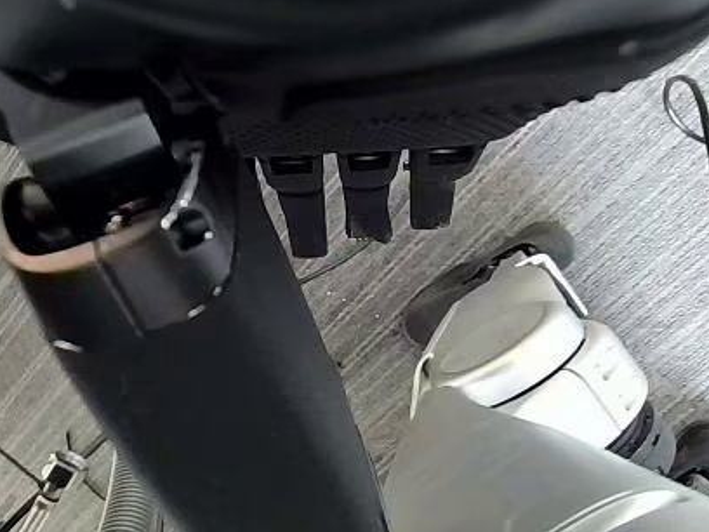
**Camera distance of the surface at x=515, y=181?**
~61.1 cm.

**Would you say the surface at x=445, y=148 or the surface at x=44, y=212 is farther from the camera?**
The surface at x=445, y=148.

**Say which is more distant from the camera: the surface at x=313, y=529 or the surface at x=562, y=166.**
The surface at x=562, y=166.

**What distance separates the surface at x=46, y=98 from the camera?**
~5.9 cm.

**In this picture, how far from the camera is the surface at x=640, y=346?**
~61.2 cm.

